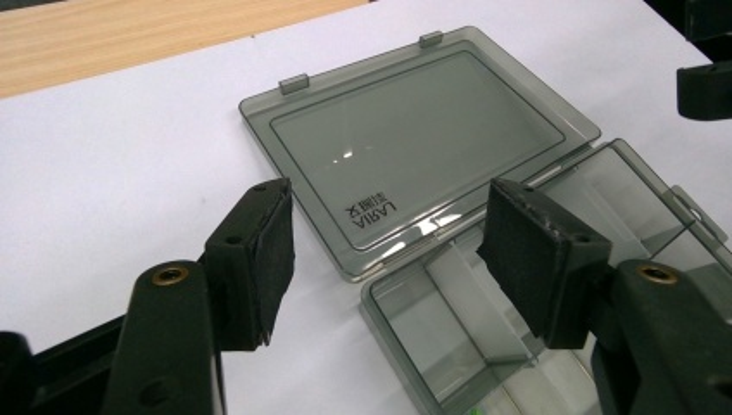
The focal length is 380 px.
please estimate depth for point <42, 23>
Give it in millimetres. Return JSON.
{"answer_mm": 268}
How much distance lies between point <113, 241> and point <435, 18>, point to point, in millimetres? Return JSON.
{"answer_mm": 286}
What distance separates point <617, 223> from the camera, in millimetres? Return JSON.
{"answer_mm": 208}
Work out how far point <113, 241> is from the camera's viewpoint. Give it in millimetres. Return JSON.
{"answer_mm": 194}
What's farther from the viewpoint: point <278, 379> or the lid at <413, 137>? Return JSON.
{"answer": "lid at <413, 137>"}
